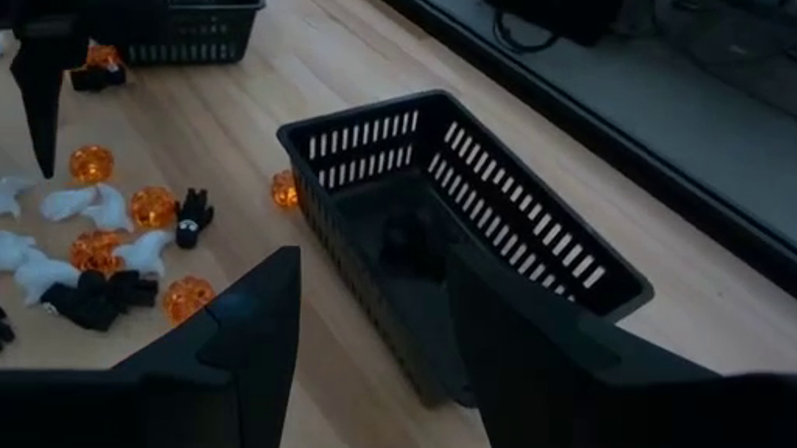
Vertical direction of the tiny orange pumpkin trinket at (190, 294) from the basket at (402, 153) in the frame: down
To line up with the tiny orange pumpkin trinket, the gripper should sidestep left.
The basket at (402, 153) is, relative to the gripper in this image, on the right.
